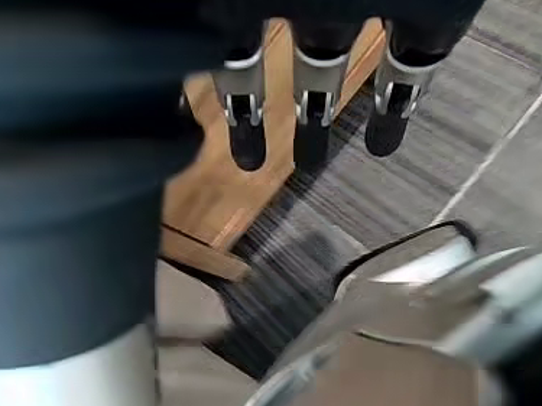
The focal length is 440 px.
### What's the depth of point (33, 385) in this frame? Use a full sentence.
Point (33, 385) lies at roughly 6.3 centimeters from the camera.

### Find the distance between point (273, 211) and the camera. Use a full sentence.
The camera depth at point (273, 211) is 93.3 centimeters.

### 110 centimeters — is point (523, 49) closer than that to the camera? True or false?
True

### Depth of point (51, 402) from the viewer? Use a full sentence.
The camera is separated from point (51, 402) by 6.4 centimeters.

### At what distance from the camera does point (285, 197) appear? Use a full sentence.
The depth of point (285, 197) is 93.7 centimeters.

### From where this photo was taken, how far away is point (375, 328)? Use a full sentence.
The camera is separated from point (375, 328) by 15.0 centimeters.

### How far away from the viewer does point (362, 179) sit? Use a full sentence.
The distance between the lens and point (362, 179) is 88.2 centimeters.

